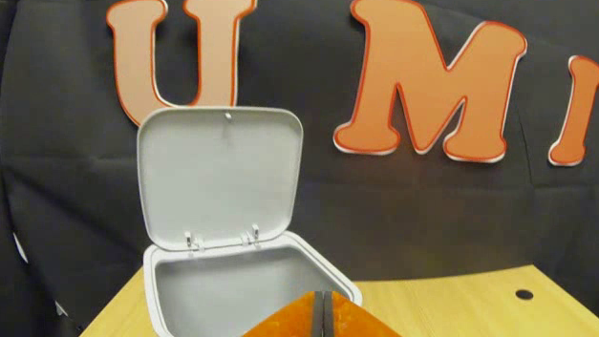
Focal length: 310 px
> i need the depth for the pale wooden desktop at (502, 336)
I need it in centimetres.
Roughly 46.4 cm.
> Could you estimate how far point (105, 70) is from the camera in centimetres?
I'd say 51.7 cm.
> Range to point (535, 234) in centimetres?
64.5 cm or so.
> Under 100 cm from the camera, point (356, 245)? (yes/no)
yes
> Range to point (310, 136) in centimetres?
55.1 cm.
